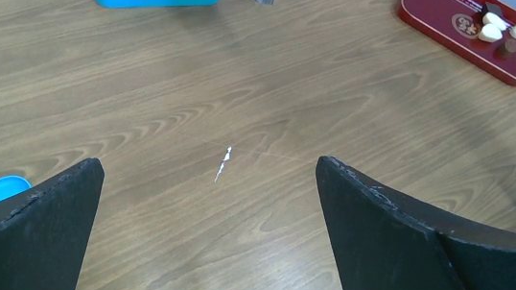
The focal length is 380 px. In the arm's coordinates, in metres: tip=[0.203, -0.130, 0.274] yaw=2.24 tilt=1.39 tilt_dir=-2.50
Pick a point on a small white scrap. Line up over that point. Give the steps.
Small white scrap: at (226, 157)
Going straight down, the gripper lands at: (170, 267)
Offset right in the picture ≈ 0.061 m
Offset up in the picture ≈ 0.125 m
Picture right, in the arm's axes = (cos(yaw), sin(yaw)) = (cos(2.24), sin(2.24)) = (-0.620, 0.784)
Picture up, in the arm's axes = (-sin(yaw), cos(yaw)) = (-0.784, -0.620)
Move = offset right · picture right + offset up · picture up = 0.061 · (-0.620, 0.784) + 0.125 · (-0.784, -0.620) = (-0.136, -0.030) m
New position = tip + move = (0.203, -0.130) + (-0.136, -0.030) = (0.067, -0.160) m
Distance to move = √((-0.136)² + (-0.030)²) = 0.139 m
Lined up already (within 0.02 m)? 0.139 ≥ 0.02, so no
